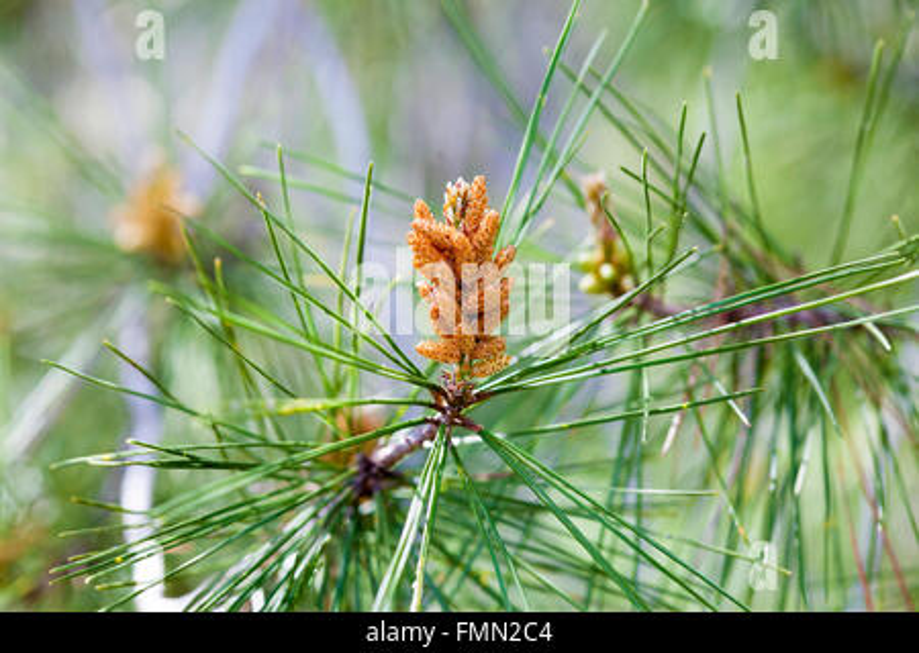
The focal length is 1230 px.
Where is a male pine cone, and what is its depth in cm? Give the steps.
Location: (462, 280)
Edge pixels: (456, 180), (472, 376)
Apparent size = sqrt((472 - 456)^2 + (376 - 180)^2) = 197 px
True size: about 3.9 cm
Distance from the camera = focal length * true size / apparent size = 1230 * 3.9 / 197 = 24.4 cm
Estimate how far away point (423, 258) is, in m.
0.242
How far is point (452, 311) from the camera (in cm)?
24.6
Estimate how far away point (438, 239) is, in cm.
24.1
